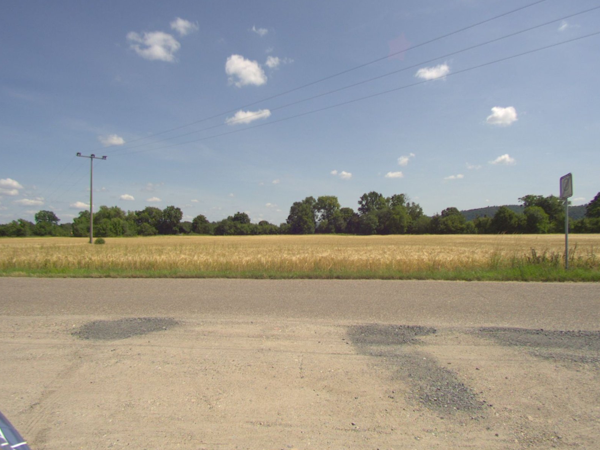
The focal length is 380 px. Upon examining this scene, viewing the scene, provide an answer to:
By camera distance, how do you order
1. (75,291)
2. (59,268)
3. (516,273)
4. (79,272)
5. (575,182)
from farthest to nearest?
1. (59,268)
2. (79,272)
3. (575,182)
4. (516,273)
5. (75,291)

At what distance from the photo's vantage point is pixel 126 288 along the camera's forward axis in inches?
355

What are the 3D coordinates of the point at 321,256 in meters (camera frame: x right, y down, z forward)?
(0.72, 1.02, 12.79)

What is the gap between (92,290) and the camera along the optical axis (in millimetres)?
8727

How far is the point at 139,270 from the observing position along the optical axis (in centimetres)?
1304

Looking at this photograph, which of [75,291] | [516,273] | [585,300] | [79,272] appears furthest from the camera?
[79,272]

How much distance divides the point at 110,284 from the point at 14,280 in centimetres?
331

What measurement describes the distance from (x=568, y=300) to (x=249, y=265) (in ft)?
28.4

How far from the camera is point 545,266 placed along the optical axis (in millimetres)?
10460

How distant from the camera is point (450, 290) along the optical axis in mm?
8439

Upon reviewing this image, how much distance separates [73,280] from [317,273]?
22.9ft

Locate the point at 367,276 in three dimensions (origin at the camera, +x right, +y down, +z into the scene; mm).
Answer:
(1871, 1388, 10576)

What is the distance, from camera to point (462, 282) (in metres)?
9.71

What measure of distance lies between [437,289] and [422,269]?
3.85 meters

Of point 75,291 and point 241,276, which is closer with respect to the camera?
point 75,291

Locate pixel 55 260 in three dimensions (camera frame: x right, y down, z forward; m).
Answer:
(-8.95, 1.28, 13.64)

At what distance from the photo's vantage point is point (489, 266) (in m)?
11.6

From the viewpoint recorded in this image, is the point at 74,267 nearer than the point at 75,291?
No

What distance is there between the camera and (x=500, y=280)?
10047 mm

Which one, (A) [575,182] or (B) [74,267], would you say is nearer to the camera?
(A) [575,182]

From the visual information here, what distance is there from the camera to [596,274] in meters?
9.97

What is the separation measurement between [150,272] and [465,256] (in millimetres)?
10246

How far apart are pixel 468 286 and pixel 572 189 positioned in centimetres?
485
